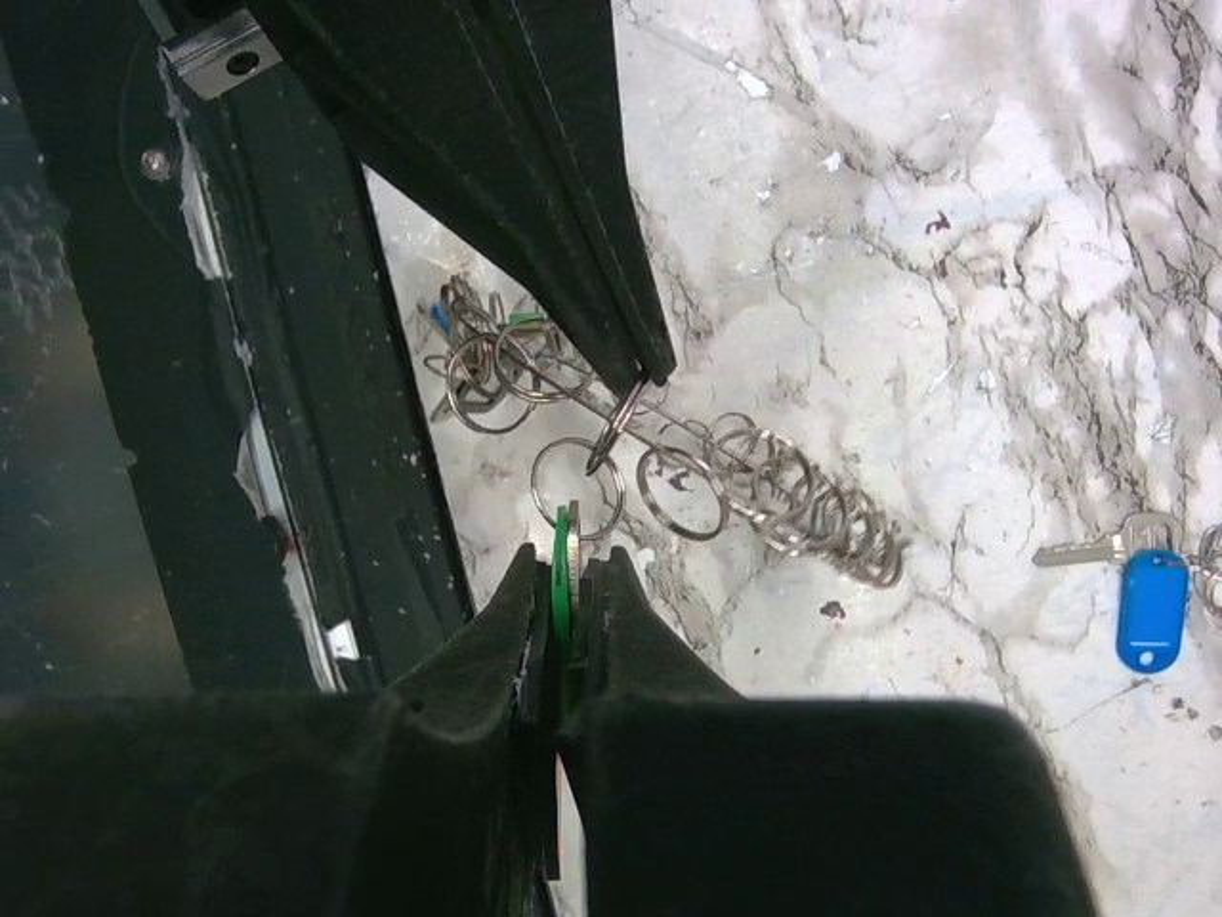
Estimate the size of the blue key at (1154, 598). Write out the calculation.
Actual size ≈ 4.9 cm
Edge pixels: (1147, 673), (1159, 548)
Size in the image = √((1159 - 1147)² + (673 - 548)²) = 126 px
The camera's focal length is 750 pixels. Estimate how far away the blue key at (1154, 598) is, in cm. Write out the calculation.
Depth = focal length × actual size / size in the image = 750 × 4.9 / 126 = 29.2 cm
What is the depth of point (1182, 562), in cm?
27.9
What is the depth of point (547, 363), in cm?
29.4
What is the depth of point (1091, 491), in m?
0.283
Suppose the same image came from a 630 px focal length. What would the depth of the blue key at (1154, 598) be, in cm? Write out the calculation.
Depth = focal length × actual size / size in the image = 630 × 4.9 / 126 = 24.5 cm
